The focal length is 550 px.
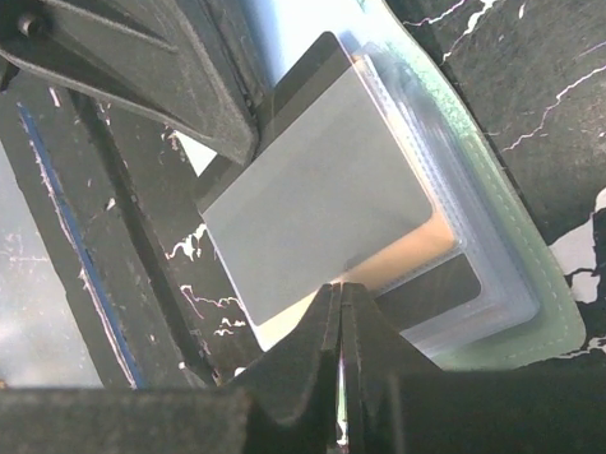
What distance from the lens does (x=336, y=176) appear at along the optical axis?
5.81 inches

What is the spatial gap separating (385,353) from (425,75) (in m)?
0.075

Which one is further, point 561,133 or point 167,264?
point 167,264

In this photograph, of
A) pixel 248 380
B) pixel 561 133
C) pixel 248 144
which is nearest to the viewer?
pixel 248 380

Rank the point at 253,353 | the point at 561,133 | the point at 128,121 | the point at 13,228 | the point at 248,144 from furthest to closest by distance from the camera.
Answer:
the point at 13,228, the point at 128,121, the point at 253,353, the point at 248,144, the point at 561,133

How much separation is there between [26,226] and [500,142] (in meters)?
0.381

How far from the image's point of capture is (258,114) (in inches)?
6.41

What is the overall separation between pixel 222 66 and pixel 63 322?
0.322 metres

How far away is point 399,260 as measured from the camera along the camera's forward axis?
13.9cm

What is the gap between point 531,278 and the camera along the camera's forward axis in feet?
0.419

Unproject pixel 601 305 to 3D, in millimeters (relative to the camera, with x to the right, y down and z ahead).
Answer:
(70, 18, 123)

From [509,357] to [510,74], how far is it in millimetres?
68

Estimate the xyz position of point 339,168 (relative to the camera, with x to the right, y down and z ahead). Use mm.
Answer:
(10, -15, 147)

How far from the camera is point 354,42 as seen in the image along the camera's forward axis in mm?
141

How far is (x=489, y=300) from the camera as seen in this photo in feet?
0.410

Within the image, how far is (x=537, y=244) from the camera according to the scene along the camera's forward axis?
13.0 cm

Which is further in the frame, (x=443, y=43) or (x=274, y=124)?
(x=274, y=124)

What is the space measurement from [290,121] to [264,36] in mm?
29

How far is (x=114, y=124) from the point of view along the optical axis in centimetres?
27.8

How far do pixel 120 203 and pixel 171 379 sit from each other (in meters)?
0.100

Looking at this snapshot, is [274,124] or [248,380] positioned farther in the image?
[274,124]

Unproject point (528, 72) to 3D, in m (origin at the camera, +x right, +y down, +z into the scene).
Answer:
(0.052, -0.036, 0.122)

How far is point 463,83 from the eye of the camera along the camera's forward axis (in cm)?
13.5
